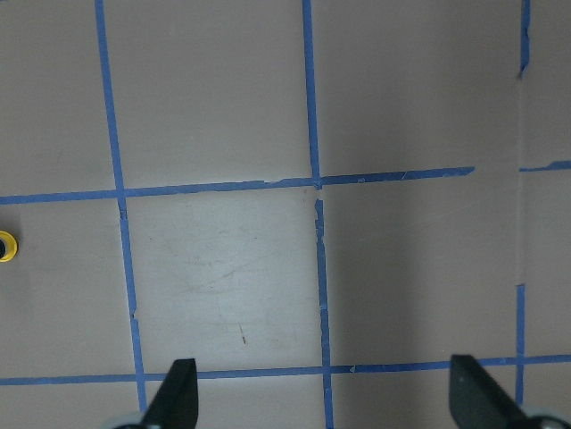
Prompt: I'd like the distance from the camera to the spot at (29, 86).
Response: 49.2cm

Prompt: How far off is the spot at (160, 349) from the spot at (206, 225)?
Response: 17.3cm

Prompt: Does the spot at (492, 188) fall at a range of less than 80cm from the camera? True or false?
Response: true

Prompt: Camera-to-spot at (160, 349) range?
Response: 52.9cm

